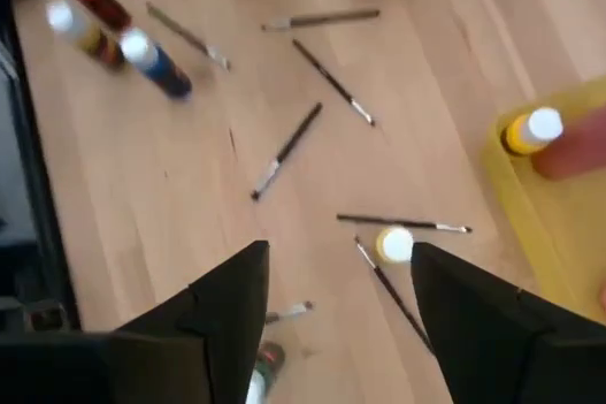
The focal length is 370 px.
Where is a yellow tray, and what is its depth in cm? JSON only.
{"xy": [593, 220], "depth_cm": 37.7}
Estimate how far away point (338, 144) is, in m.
0.418
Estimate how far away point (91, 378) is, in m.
0.034
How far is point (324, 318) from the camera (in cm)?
39.5
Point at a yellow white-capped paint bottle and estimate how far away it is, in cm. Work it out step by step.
Pixel: (535, 129)
Opposite edges: (504, 146), (560, 117)
Size in pixels = √((560 - 504)² + (146 - 117)²) = 63 px
True size ≈ 5.1 cm
Depth = focal length × true size / size in pixels = 370 × 5.1 / 63 = 30.0 cm
